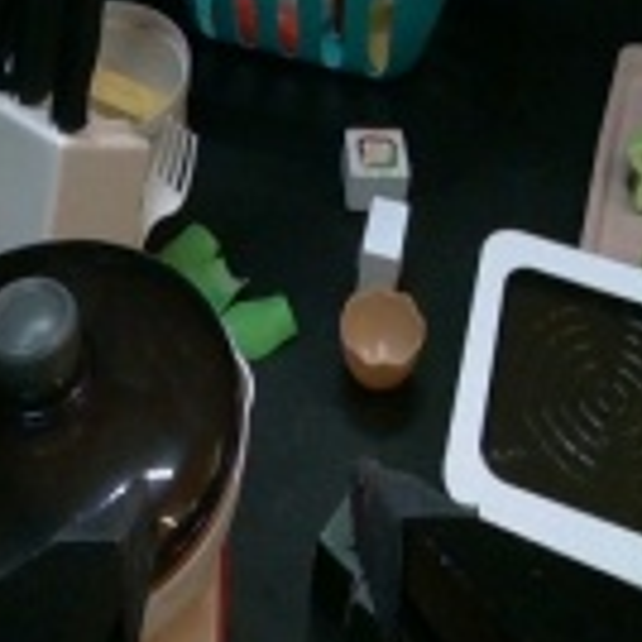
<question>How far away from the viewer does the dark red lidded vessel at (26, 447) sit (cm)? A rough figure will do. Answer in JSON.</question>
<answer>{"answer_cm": 19}</answer>
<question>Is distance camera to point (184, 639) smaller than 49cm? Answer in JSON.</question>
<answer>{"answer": true}</answer>
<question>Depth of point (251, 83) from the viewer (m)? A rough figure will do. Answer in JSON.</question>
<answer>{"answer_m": 0.55}</answer>
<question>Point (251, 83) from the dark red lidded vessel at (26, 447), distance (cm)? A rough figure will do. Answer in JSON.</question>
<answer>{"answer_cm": 39}</answer>
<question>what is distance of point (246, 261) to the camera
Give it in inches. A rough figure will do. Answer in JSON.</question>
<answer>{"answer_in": 18}</answer>
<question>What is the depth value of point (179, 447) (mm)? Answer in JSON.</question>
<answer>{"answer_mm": 197}</answer>
